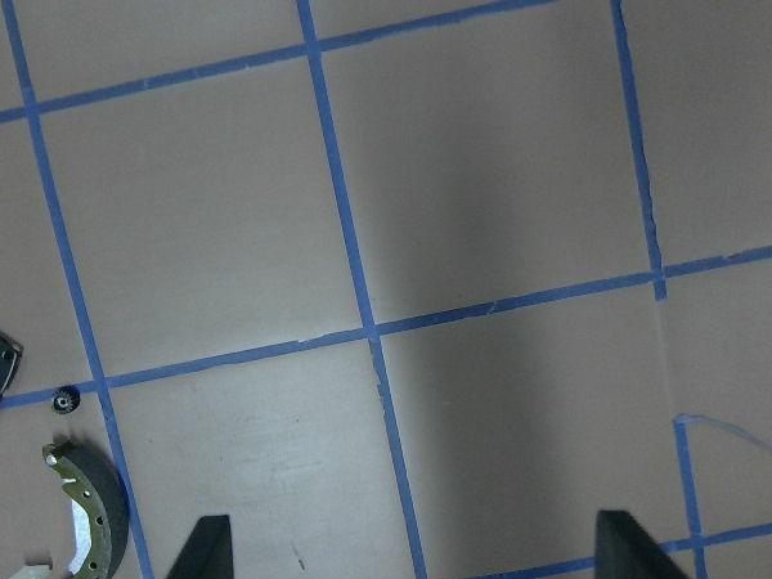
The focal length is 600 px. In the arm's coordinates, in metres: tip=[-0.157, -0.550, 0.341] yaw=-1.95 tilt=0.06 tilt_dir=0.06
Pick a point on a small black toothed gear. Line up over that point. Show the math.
Small black toothed gear: pixel (67, 398)
Where the gripper would land: (391, 353)
Offset right in the picture ≈ -0.279 m
Offset up in the picture ≈ -0.033 m
Picture right, in the arm's axes = (cos(yaw), sin(yaw)) = (cos(-1.95), sin(-1.95)) = (-0.370, -0.929)
Picture up, in the arm's axes = (-sin(yaw), cos(yaw)) = (0.929, -0.370)
Move = offset right * picture right + offset up * picture up = -0.279 * (-0.370, -0.929) + (-0.033) * (0.929, -0.370) = (0.073, 0.271) m
Goal = tip + move = (-0.157, -0.550) + (0.073, 0.271) = (-0.084, -0.279) m
Length of the move = sqrt(0.073^2 + 0.271^2) = 0.281 m
Lined up before the move (within 0.02 m)? 0.281 >= 0.02, so no
